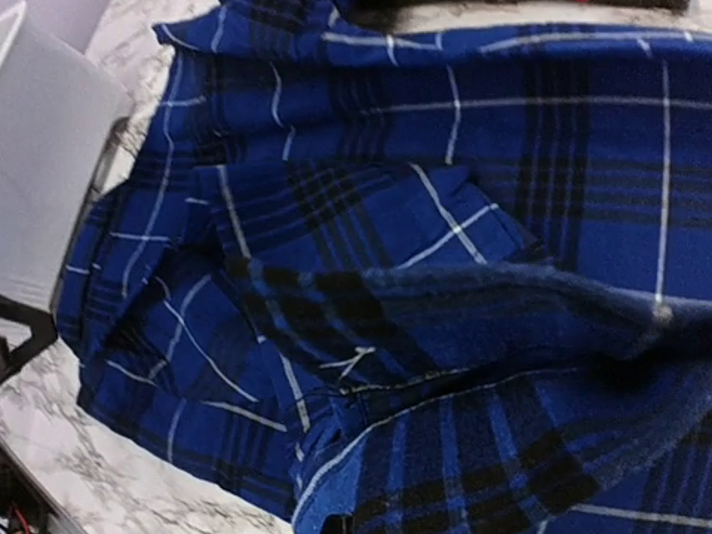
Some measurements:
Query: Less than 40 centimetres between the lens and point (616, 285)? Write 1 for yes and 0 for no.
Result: 1
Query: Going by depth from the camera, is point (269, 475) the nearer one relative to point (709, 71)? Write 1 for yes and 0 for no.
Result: 0
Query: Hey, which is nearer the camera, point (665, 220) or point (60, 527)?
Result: point (665, 220)
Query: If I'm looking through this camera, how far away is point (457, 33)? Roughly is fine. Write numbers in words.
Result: twenty-three centimetres
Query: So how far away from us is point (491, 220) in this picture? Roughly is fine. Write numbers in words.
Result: twenty-six centimetres
